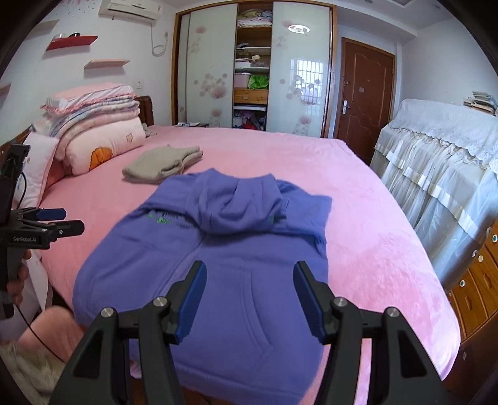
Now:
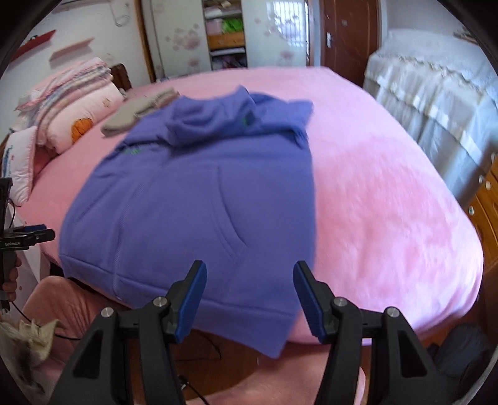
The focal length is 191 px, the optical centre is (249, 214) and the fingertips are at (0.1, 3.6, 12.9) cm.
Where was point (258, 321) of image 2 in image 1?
[276, 398]
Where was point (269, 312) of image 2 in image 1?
[285, 393]
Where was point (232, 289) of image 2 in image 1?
[258, 377]
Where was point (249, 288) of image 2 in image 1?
[272, 376]
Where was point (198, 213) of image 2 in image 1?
[233, 315]
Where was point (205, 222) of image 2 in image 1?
[239, 324]
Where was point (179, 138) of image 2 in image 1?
[213, 228]
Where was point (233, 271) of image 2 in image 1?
[261, 364]
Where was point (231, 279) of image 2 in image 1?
[259, 370]
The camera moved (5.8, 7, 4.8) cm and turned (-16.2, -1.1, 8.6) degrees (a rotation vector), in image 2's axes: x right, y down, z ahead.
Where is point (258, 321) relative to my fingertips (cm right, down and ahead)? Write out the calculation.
Match in image 1: (276, 398)
Lens distortion: too large to triangulate
Depth by eye ≈ 15.2 cm
Right of the camera ≈ 0.8 cm
Down from the camera ≈ 9.6 cm
From the fingertips = (right, down, depth) - fingertips = (0.8, 9.6, 15.2) - (0.1, 3.6, 12.9) = (0.7, 6.0, 2.3) cm
Between the fingers? no
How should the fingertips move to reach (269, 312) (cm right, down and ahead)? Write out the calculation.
Match in image 1: (285, 393)
Lens distortion: too large to triangulate
Depth by eye ≈ 15.4 cm
Right of the camera ≈ 1.8 cm
Down from the camera ≈ 8.8 cm
From the fingertips = (right, down, depth) - fingertips = (1.8, 8.8, 15.4) - (0.1, 3.6, 12.9) = (1.7, 5.2, 2.5) cm
Between the fingers? no
